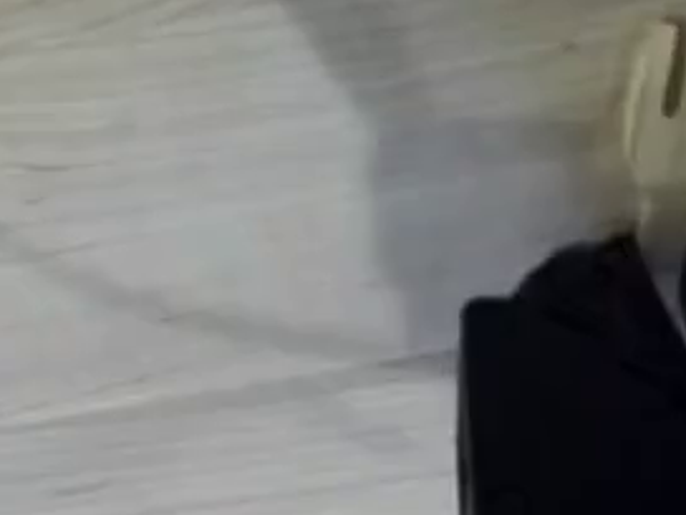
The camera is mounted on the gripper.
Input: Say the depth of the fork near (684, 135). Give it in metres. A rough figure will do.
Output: 0.19 metres
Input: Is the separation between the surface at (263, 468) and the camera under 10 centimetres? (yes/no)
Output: no
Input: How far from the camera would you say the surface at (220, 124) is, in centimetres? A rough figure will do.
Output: 19 centimetres
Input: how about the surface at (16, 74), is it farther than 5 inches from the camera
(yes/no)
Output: yes
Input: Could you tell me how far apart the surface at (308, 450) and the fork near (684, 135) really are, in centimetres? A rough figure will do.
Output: 12 centimetres
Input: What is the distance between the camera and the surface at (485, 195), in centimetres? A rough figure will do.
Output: 20 centimetres
